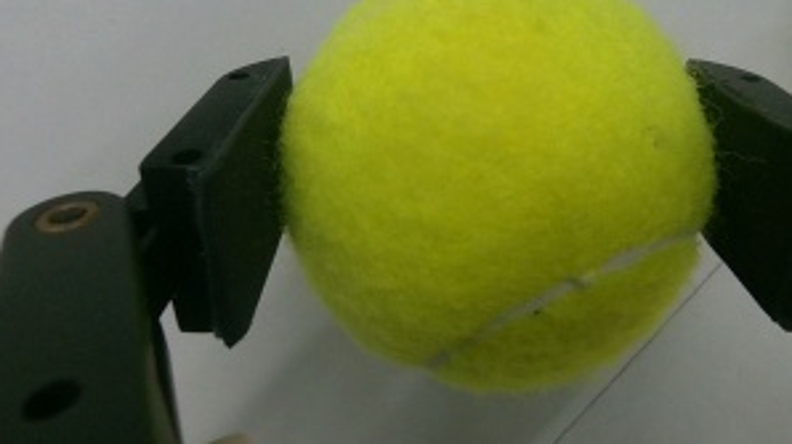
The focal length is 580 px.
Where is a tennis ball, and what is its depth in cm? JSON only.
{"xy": [498, 163], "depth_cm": 7.6}
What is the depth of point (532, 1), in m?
0.086
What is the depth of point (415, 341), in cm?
8.3
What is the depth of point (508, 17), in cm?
8.3
